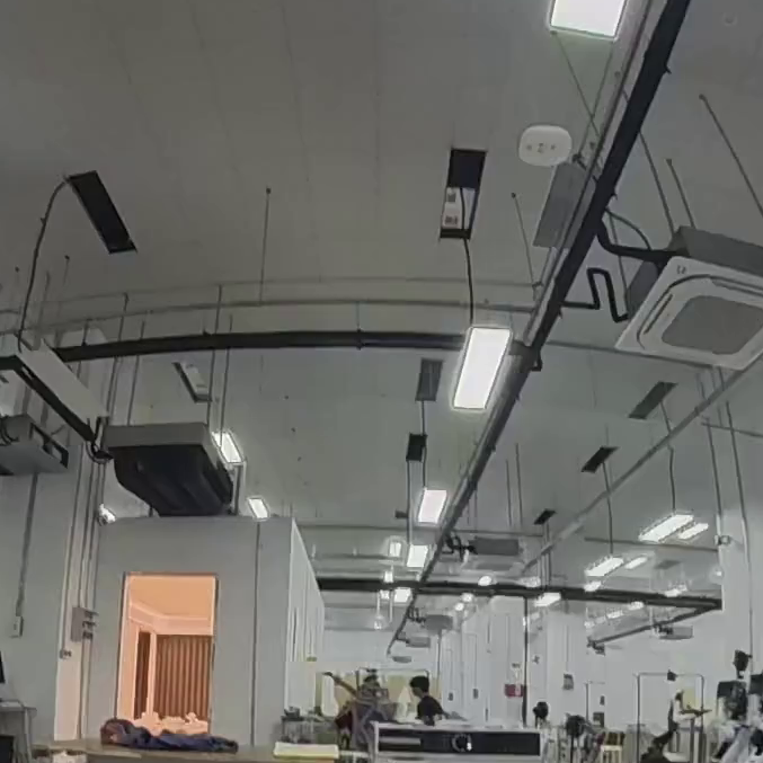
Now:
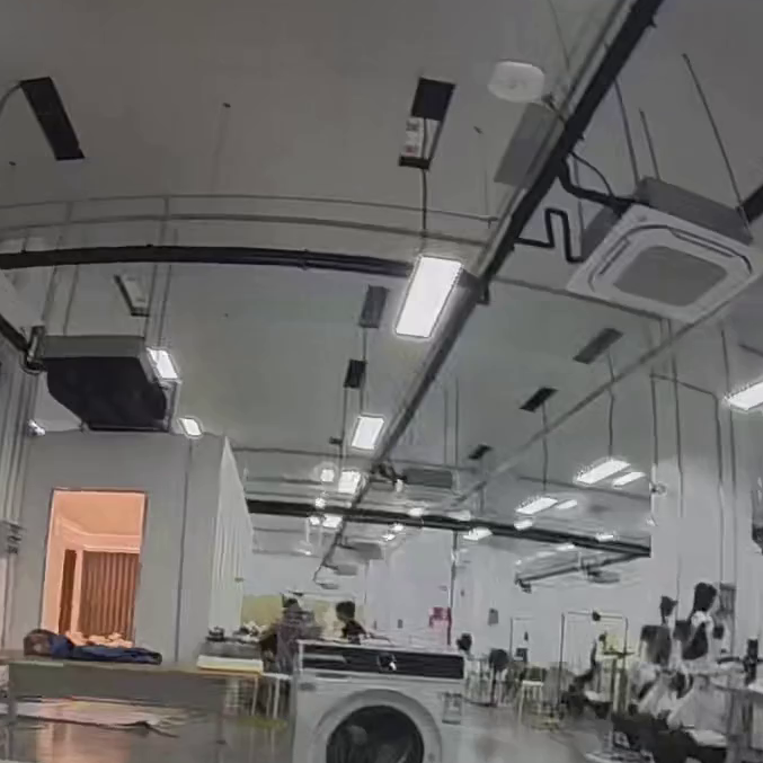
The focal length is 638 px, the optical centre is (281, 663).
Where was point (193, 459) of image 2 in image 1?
[261, 540]
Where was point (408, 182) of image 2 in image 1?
[451, 253]
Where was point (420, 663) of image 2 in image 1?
[496, 742]
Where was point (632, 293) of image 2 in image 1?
[681, 346]
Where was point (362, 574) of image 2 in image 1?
[435, 646]
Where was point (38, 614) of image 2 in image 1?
[114, 697]
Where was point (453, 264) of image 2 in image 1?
[503, 332]
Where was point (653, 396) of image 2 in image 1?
[710, 446]
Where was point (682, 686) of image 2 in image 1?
[761, 742]
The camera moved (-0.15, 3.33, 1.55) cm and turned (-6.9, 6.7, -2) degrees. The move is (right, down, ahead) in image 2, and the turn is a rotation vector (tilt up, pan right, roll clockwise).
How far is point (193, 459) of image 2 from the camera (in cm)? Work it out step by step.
Same point in image 1: (261, 540)
Lens distortion: too large to triangulate
Depth by eye ~ 698.7 cm
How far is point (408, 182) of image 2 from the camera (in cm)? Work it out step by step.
Same point in image 1: (451, 253)
Lens distortion: too large to triangulate
Depth by eye ~ 490.7 cm
